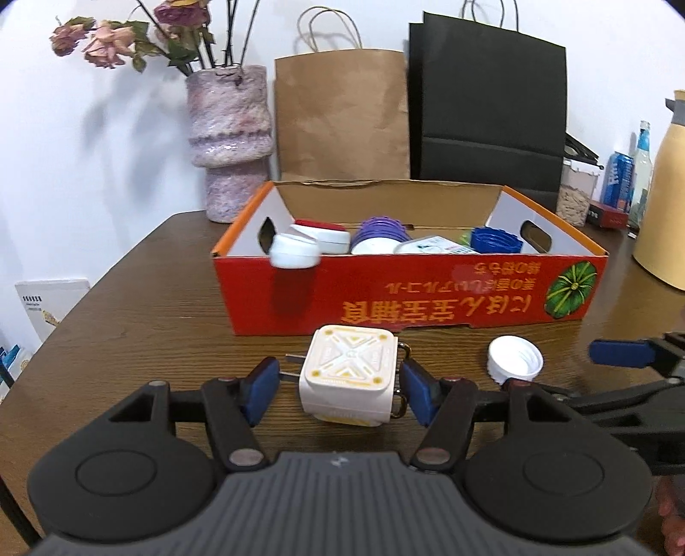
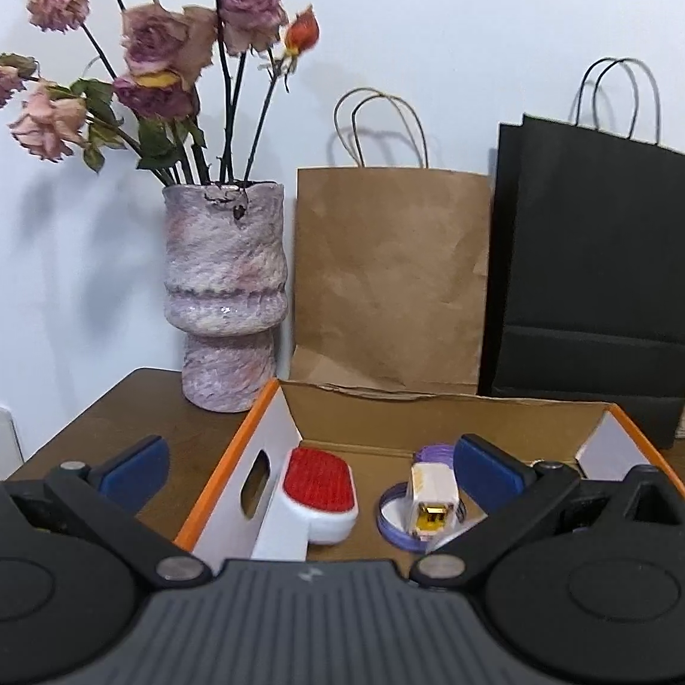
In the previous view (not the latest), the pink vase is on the left.
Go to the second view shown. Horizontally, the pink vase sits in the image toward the left.
